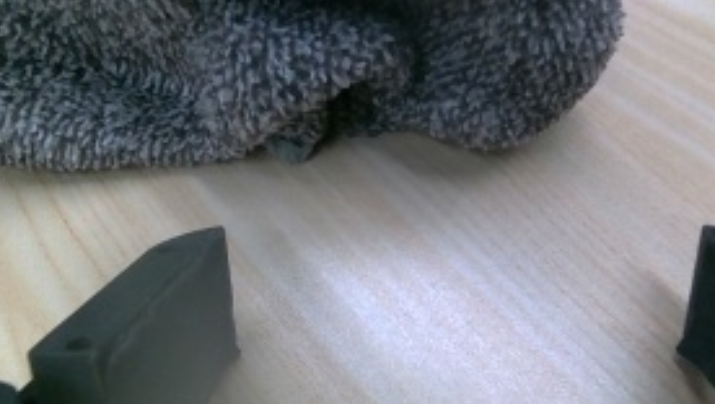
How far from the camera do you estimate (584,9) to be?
10.4 cm

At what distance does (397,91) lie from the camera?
0.411 feet

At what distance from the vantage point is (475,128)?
0.125 meters

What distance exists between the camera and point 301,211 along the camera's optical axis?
133 millimetres

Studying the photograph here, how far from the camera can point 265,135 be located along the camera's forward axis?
0.420 ft

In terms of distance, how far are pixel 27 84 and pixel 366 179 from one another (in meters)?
0.080

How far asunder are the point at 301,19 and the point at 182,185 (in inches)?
2.14

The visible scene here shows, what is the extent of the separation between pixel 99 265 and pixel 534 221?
99 mm

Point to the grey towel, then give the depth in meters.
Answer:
(255,32), 0.109 meters

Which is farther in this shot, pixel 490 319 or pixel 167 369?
pixel 490 319

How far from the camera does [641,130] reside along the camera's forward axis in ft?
0.441

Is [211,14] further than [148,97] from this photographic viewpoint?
No

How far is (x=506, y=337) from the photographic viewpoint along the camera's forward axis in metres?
0.113

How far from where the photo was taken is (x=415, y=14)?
0.365ft

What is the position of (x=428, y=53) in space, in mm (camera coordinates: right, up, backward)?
(15, 31, -119)

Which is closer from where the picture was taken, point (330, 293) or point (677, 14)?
point (330, 293)

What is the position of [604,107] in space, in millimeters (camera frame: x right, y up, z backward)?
(63, 24, -139)

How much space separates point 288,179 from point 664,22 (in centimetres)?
11.1
